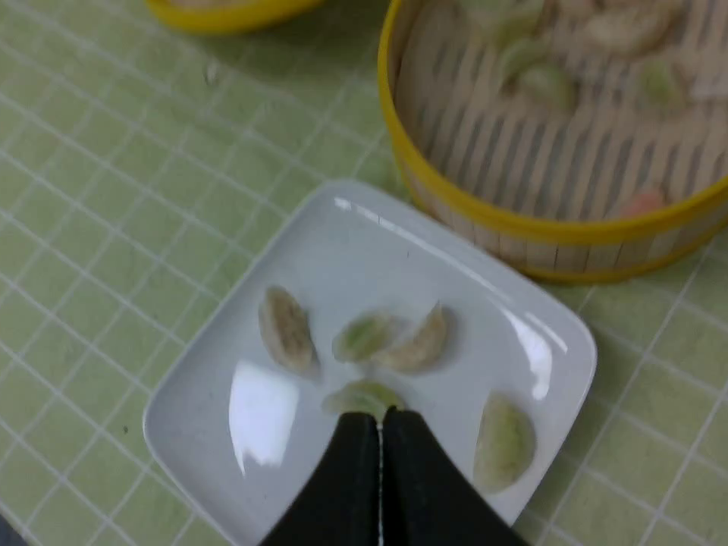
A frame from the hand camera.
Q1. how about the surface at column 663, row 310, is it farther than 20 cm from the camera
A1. Yes.

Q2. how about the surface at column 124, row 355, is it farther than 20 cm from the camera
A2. Yes.

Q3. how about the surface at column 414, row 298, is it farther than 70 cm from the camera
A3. No.

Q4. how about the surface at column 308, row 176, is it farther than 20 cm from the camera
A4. Yes.

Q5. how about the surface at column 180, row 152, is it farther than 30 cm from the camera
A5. Yes.

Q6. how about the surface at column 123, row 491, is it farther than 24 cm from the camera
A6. Yes.

